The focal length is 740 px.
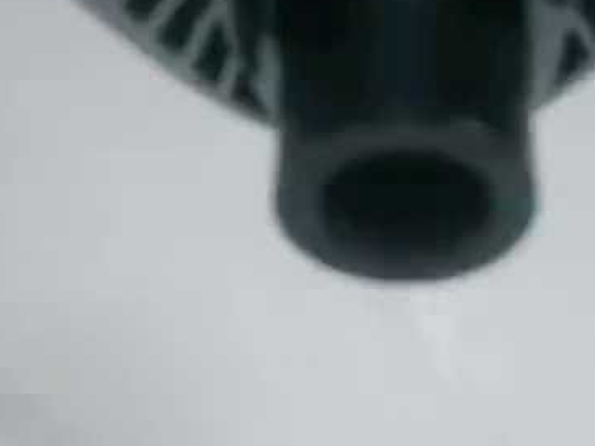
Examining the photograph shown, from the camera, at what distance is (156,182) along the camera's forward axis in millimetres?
187

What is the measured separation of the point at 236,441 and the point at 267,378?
2.7 cm

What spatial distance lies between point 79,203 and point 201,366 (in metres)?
0.06

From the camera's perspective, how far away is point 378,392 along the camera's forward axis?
214 mm

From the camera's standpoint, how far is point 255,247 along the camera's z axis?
194 millimetres

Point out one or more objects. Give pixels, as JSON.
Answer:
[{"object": "dark sleeve", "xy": [406, 195]}]

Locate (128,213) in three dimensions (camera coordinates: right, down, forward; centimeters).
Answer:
(-4.3, -0.3, 19.2)

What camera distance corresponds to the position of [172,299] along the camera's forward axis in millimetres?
204

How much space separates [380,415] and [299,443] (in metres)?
0.03

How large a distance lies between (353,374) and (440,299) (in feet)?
0.11

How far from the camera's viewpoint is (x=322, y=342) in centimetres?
20.7

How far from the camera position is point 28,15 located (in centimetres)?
16.9

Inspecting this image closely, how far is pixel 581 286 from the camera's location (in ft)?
0.63

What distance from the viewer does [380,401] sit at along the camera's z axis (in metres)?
0.21

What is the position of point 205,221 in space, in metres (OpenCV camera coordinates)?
(-0.024, 0.000, 0.191)
